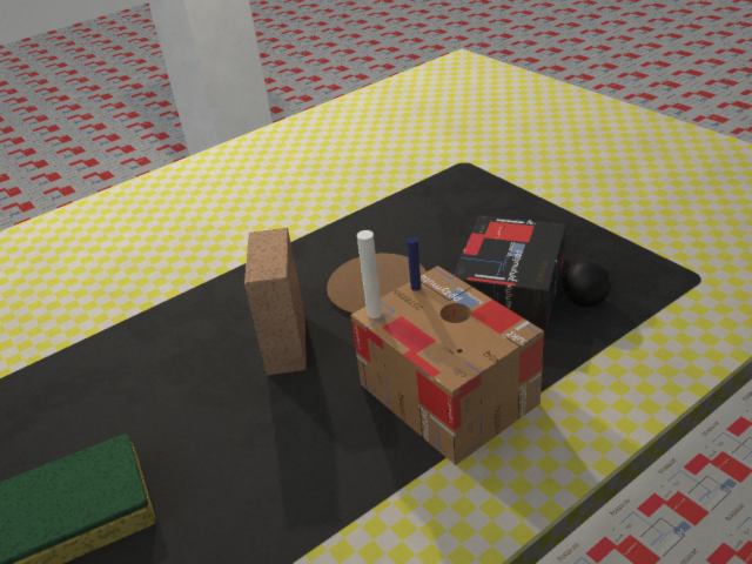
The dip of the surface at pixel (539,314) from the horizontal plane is 90 deg.
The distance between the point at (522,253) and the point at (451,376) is 0.195 meters.
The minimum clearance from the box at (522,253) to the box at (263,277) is 0.129 meters.
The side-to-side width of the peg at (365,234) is 0.011 meters.
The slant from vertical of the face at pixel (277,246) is 90 deg.
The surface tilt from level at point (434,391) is 90 deg.
